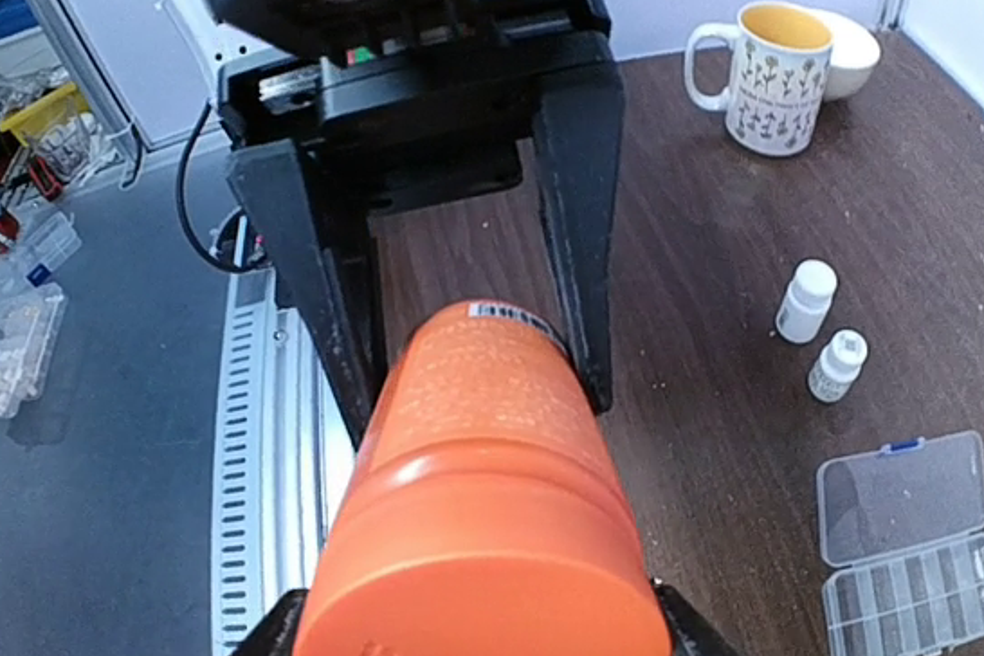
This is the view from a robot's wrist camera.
Q1. vertical offset of the orange bottle from the tool axis in the tool frame? (in centimetres) Leave out the unit. Positive means down.
A1. -3.2

